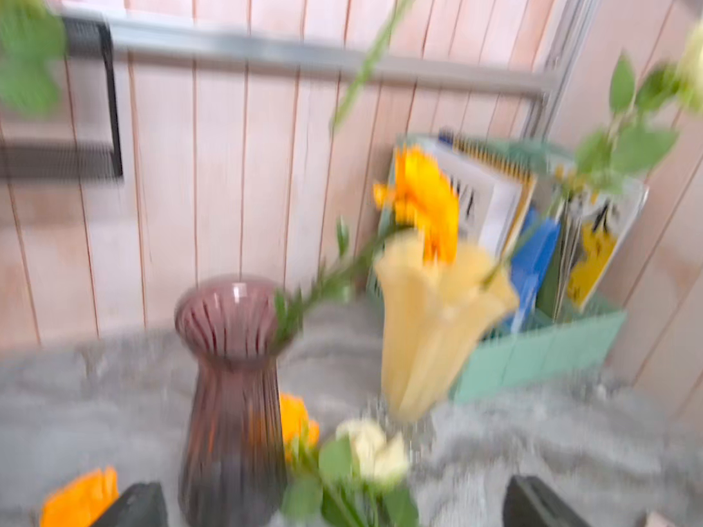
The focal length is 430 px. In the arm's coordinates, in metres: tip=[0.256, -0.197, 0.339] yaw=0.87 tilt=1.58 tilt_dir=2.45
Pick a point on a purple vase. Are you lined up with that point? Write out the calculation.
Purple vase: at (232, 410)
Where the gripper would land if lowered straight down: below the image
Gap right in the image ≈ -0.058 m
Gap up in the image ≈ 0.188 m
Image right, in the arm's axes = (cos(yaw), sin(yaw)) = (cos(0.87), sin(0.87)) = (0.645, 0.764)
Image up, in the arm's axes = (-sin(yaw), cos(yaw)) = (-0.764, 0.645)
Move = gap right × image right + gap up × image up = -0.058 × (0.645, 0.764) + 0.188 × (-0.764, 0.645) = (-0.181, 0.077) m
Goal = tip + move = (0.256, -0.197) + (-0.181, 0.077) = (0.075, -0.120) m
Distance to move = √((-0.181)² + 0.077²) = 0.197 m
Lined up (within 0.02 m)? 0.197 ≥ 0.02, so no
